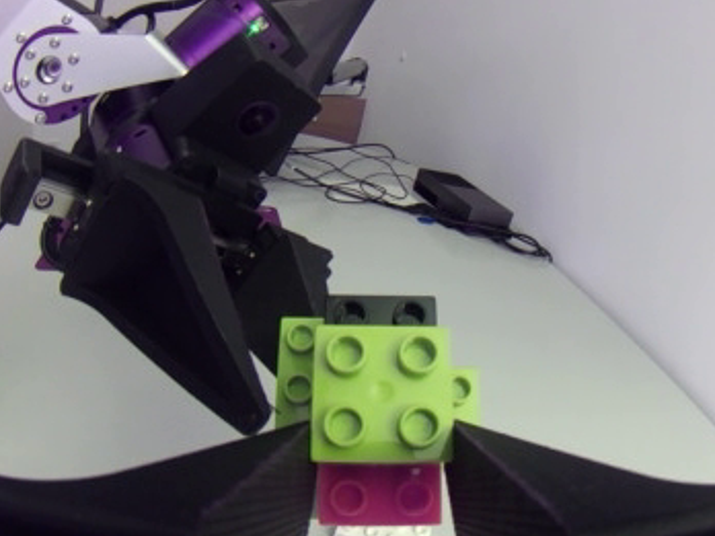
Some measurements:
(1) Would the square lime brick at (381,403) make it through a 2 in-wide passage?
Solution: Yes
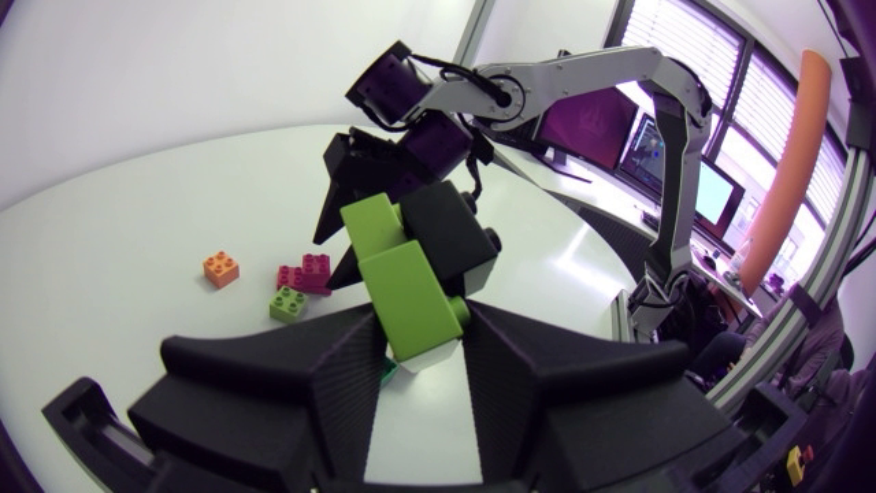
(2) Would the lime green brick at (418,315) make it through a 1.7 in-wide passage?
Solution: Yes
